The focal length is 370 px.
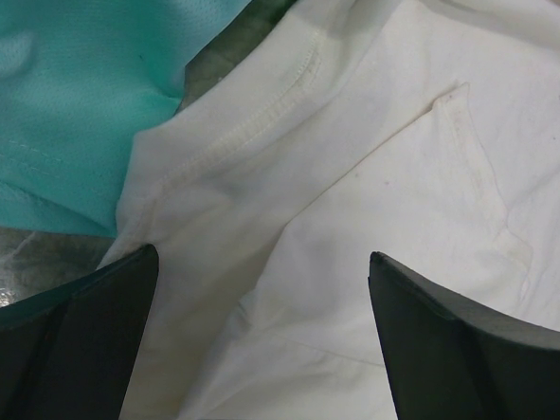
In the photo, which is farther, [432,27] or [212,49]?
[432,27]

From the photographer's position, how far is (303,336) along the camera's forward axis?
20.0 centimetres

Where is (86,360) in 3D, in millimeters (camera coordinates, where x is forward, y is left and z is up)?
(95, 50, -39)

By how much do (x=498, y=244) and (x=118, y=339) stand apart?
273 millimetres

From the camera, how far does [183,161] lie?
0.524 ft

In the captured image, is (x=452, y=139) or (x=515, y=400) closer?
(x=515, y=400)

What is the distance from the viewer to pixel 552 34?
0.28 m

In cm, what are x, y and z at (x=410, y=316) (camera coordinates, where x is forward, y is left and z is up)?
(10.3, -3.6, -3.0)

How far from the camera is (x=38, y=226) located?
13.3 centimetres

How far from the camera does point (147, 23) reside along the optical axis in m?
0.11

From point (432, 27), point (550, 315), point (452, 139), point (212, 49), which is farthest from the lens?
point (550, 315)

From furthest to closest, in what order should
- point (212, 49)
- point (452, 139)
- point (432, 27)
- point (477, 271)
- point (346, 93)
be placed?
point (477, 271) → point (452, 139) → point (432, 27) → point (346, 93) → point (212, 49)

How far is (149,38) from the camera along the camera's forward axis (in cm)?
11.9

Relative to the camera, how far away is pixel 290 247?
0.19 metres

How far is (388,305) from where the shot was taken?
124mm

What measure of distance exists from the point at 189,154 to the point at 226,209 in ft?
0.10

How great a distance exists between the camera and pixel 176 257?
6.42 inches

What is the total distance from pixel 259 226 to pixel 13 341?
12.0 cm

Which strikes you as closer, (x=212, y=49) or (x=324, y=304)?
(x=212, y=49)

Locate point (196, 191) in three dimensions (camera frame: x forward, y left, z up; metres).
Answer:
(0.164, 0.037, 0.008)

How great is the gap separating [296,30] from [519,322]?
150mm

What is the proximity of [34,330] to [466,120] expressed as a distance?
0.26 meters

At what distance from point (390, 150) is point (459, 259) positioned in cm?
10.0
